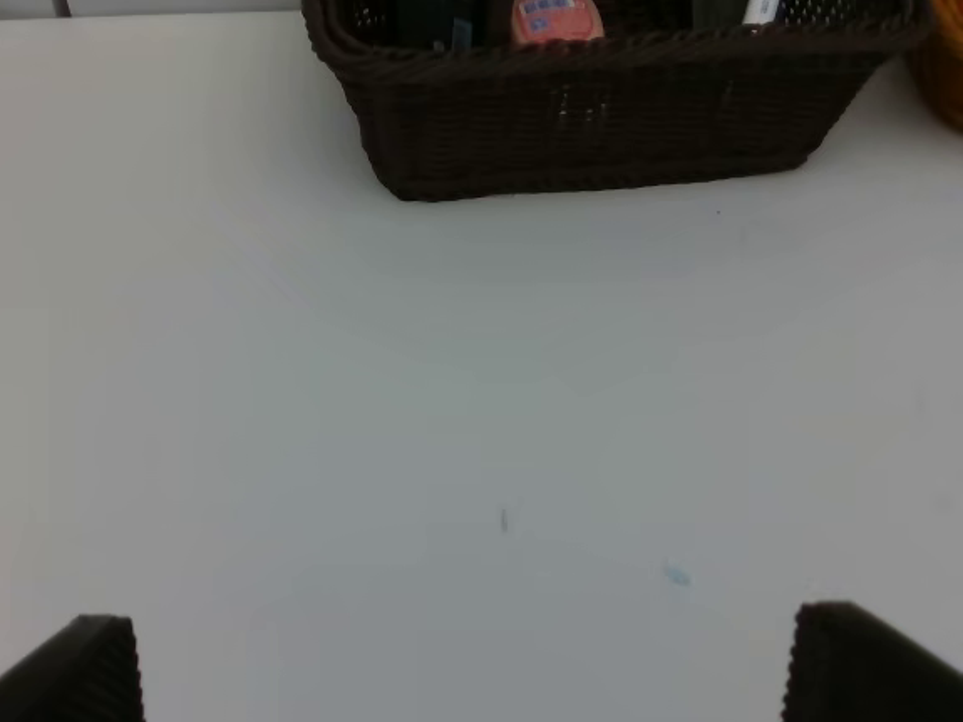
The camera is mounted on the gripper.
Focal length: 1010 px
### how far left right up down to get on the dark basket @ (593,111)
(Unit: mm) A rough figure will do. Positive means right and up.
(52, 28)

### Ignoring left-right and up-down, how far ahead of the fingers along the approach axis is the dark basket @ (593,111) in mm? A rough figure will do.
255

